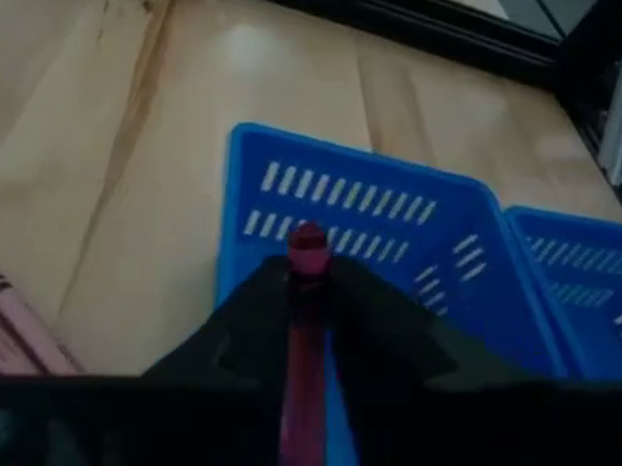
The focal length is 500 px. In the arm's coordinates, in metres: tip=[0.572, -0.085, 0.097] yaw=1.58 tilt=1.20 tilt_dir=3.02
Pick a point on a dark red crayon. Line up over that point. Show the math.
Dark red crayon: at (303, 335)
Where the gripper would land: (311, 279)
Offset right in the picture ≈ -0.003 m
Offset up in the picture ≈ -0.015 m
Picture right, in the arm's axes = (cos(yaw), sin(yaw)) = (cos(1.58), sin(1.58)) = (-0.009, 1.000)
Picture up, in the arm's axes = (-sin(yaw), cos(yaw)) = (-1.000, -0.009)
Move = offset right × picture right + offset up × picture up = -0.003 × (-0.009, 1.000) + (-0.015) × (-1.000, -0.009) = (0.015, -0.003) m
New position = tip + move = (0.572, -0.085) + (0.015, -0.003) = (0.587, -0.088) m
Distance to move = √(0.015² + (-0.003)²) = 0.015 m
Lined up to begin with (within 0.02 m)? 0.015 < 0.02, so yes
